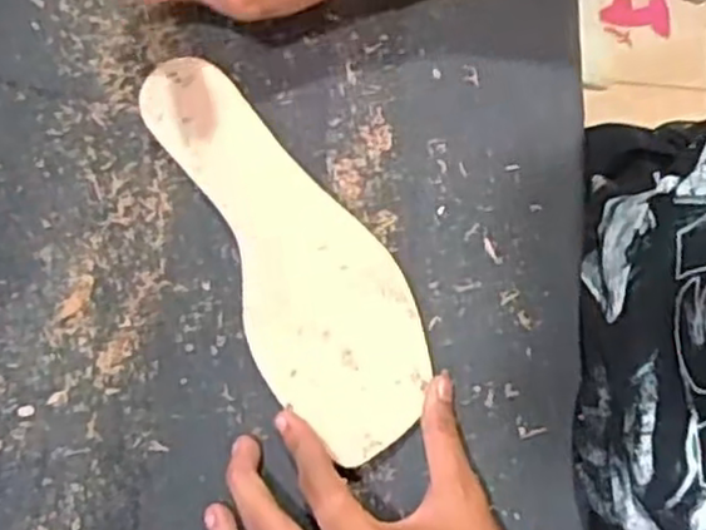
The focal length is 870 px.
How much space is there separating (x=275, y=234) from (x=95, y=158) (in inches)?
5.20

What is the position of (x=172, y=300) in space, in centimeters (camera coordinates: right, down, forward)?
(-9.7, 1.9, 47.4)

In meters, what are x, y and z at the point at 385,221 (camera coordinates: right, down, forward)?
(0.018, -0.024, 0.479)

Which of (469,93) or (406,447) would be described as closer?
(406,447)

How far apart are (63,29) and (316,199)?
0.688ft

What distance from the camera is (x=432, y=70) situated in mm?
500

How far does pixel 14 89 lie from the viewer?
0.53 metres

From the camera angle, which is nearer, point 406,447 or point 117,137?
point 406,447

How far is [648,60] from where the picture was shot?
4.869ft

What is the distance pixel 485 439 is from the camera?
17.42 inches

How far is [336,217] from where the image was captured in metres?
0.47

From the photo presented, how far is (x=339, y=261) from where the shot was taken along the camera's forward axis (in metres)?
0.46

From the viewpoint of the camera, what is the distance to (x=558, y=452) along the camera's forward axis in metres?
0.44

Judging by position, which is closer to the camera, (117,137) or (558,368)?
(558,368)

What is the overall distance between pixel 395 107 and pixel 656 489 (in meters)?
0.27

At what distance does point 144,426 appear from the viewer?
0.46m

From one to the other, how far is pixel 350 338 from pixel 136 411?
0.12 meters

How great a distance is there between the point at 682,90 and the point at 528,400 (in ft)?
3.89

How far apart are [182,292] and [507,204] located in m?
0.18

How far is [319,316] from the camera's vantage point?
0.45 m

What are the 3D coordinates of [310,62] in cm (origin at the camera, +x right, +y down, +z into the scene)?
(-2.5, -11.9, 50.8)
